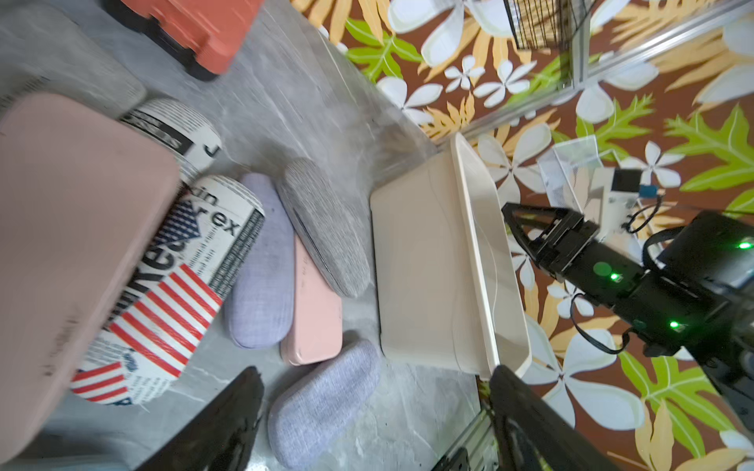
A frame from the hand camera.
gripper to the cream tub @ (416, 264): go left or go right?
[1] left
[2] right
Answer: [2] right
